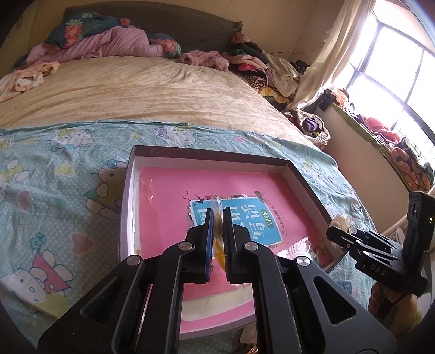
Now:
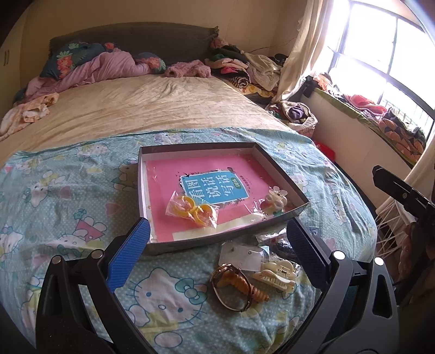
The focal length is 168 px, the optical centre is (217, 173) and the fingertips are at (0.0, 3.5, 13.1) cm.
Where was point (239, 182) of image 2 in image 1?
[271, 217]
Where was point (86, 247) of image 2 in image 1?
[45, 303]
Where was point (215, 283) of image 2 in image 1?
out of view
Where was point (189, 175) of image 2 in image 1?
[203, 200]
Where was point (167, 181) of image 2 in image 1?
[169, 207]
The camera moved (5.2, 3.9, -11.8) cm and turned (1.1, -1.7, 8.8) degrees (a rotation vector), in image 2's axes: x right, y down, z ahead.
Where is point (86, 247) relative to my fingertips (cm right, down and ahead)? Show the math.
Same point in image 1: (45, 303)
Lens distortion: too large to triangulate
Estimated depth ≈ 16.3 cm
Right of the camera ≈ -18.2 cm
Down from the camera ≈ 10.3 cm
From the fingertips = (right, down, depth) - fingertips = (-18.2, 10.3, 16.3) - (0.0, 3.5, 13.1) = (-18.2, 6.8, 3.2) cm
Is that point where the fingertips would close? no
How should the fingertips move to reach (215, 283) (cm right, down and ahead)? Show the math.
Same point in image 1: out of view, so can't triangulate
Estimated depth ≈ 19.3 cm
Right of the camera ≈ -0.2 cm
Down from the camera ≈ 14.8 cm
From the fingertips = (right, down, depth) - fingertips = (-0.2, 14.8, 19.3) - (0.0, 3.5, 13.1) = (-0.2, 11.3, 6.2) cm
Is that point where the fingertips would close? no
